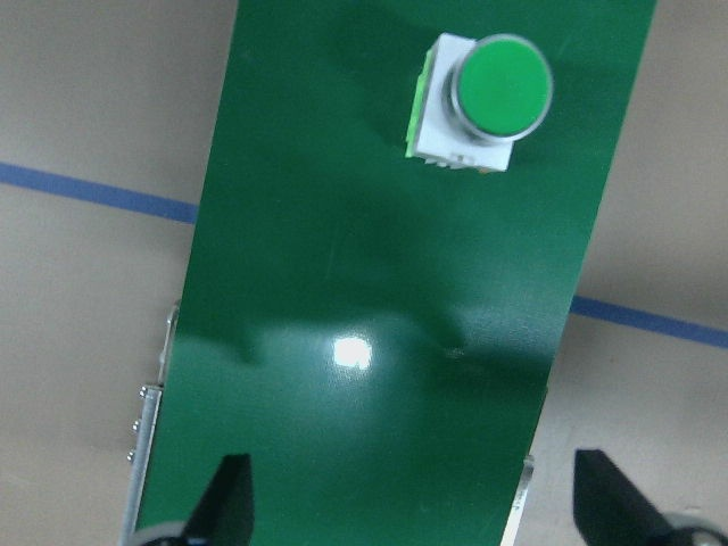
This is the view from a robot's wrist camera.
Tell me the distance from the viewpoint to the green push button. ~15.3cm.
